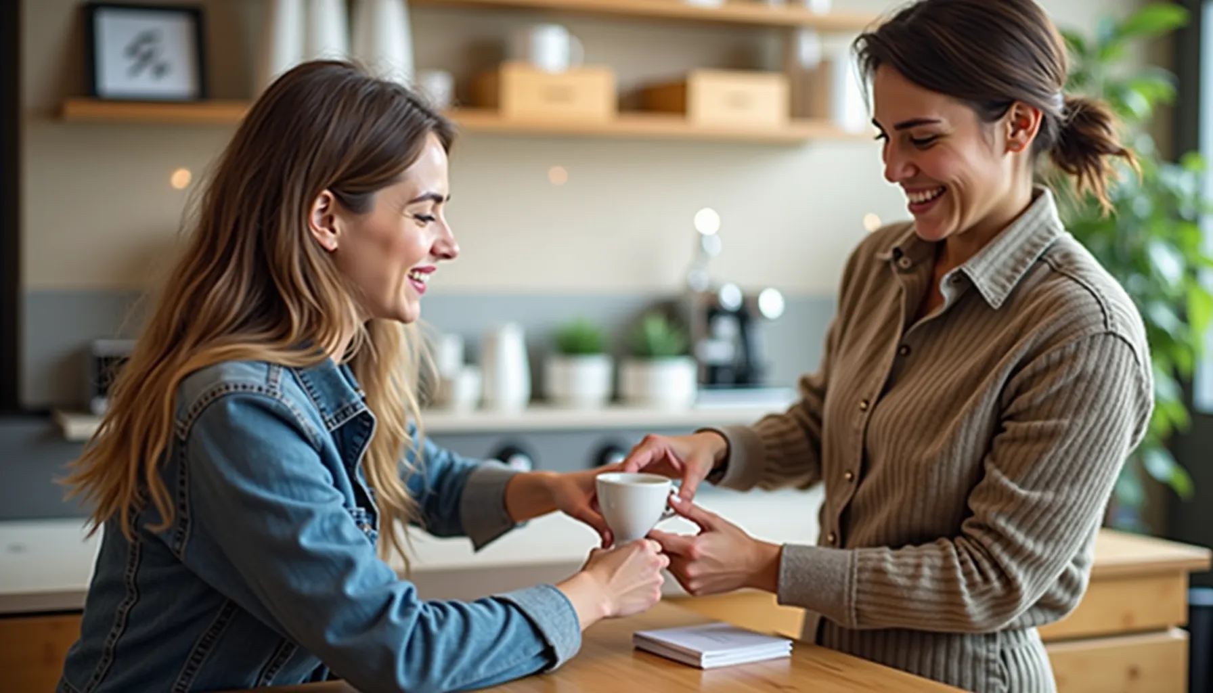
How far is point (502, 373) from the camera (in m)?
3.557
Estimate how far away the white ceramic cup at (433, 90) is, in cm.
350.8
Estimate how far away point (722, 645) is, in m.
1.638
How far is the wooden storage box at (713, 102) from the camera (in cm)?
372.3
